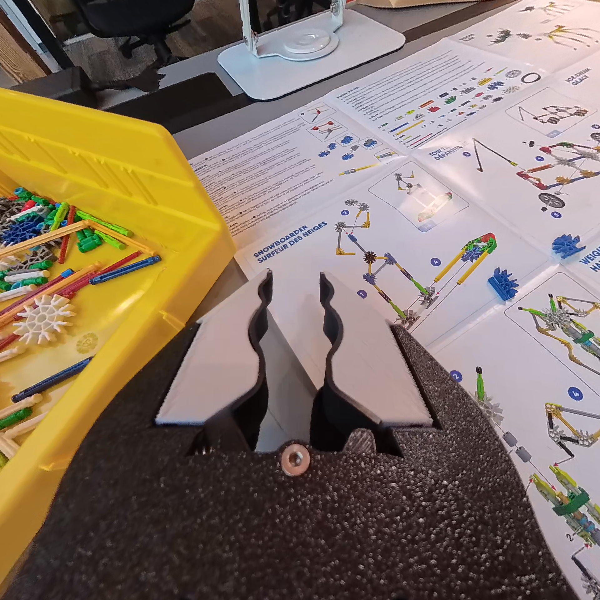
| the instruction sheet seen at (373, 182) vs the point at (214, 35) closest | the instruction sheet seen at (373, 182) |
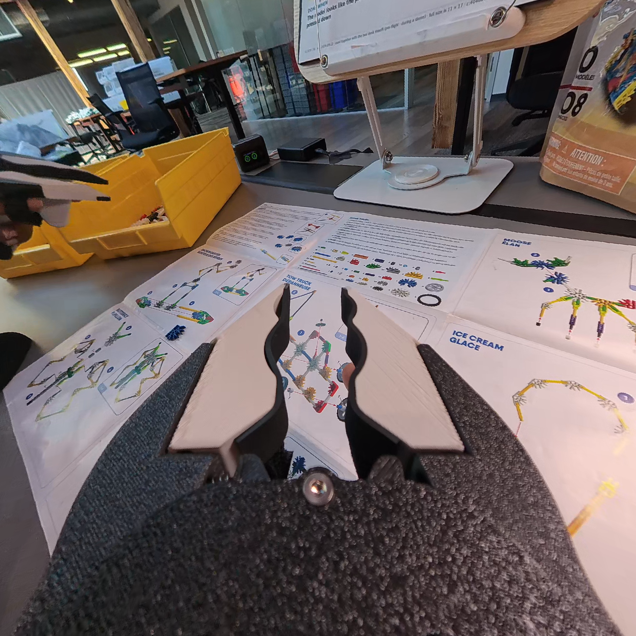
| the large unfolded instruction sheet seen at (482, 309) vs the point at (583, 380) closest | the point at (583, 380) |
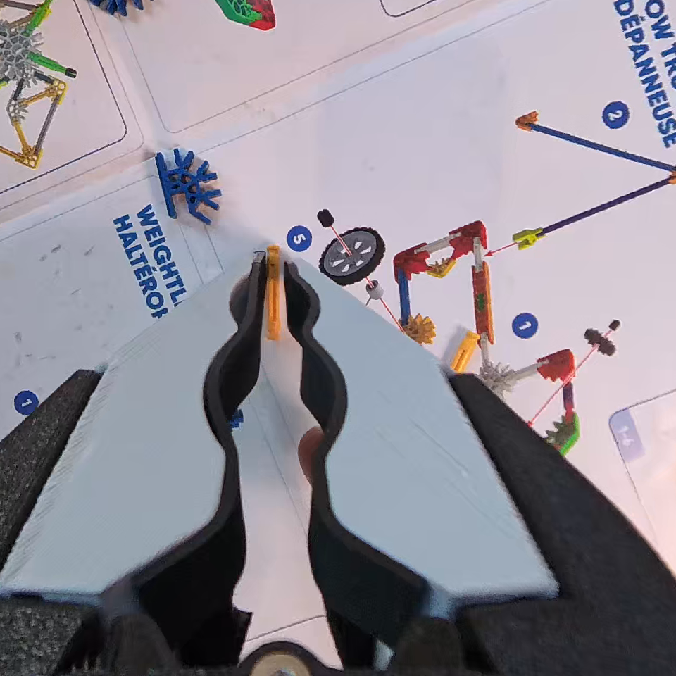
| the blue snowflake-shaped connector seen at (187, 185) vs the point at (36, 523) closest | the point at (36, 523) |
